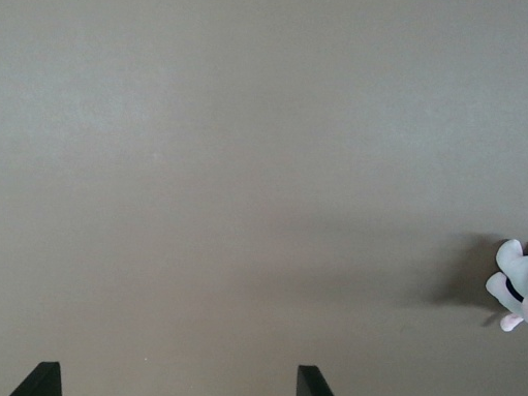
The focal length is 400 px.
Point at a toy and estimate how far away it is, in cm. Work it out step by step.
Location: (509, 285)
Edges: (508, 240), (508, 331)
Apparent size = 331 - 240 = 91 px
Physical size ≈ 14.0 cm
Depth = focal length · physical size / apparent size = 400 · 14.0 / 91 = 61.5 cm
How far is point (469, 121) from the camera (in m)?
0.569
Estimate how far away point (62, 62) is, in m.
0.574
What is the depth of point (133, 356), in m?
0.658
